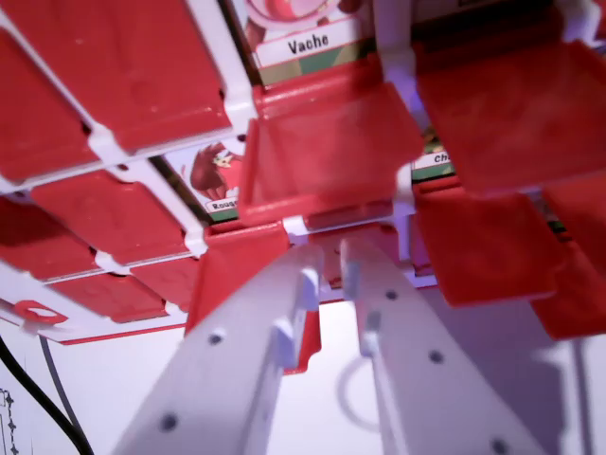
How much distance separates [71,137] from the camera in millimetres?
70

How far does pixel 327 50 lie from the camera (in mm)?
65

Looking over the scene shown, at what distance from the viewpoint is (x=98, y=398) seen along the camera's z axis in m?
0.166

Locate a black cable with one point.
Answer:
[40,395]

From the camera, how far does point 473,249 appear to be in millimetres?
76

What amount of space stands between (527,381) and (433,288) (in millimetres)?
52

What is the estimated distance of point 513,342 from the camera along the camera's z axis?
0.440 ft

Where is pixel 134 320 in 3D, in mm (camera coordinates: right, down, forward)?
(-73, 45, 141)

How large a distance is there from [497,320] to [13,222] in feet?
0.560

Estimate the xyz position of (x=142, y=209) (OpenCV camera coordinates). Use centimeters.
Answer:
(-4.4, -0.1, 8.9)

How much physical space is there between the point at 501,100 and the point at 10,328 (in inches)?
9.26

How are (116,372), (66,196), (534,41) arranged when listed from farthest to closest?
1. (116,372)
2. (66,196)
3. (534,41)

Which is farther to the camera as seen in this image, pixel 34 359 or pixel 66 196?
pixel 34 359

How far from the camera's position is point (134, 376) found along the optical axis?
0.528 feet

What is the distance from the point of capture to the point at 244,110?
0.215 feet

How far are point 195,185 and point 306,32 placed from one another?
0.051 m

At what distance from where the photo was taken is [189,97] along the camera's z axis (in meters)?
0.064

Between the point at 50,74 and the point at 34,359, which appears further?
the point at 34,359
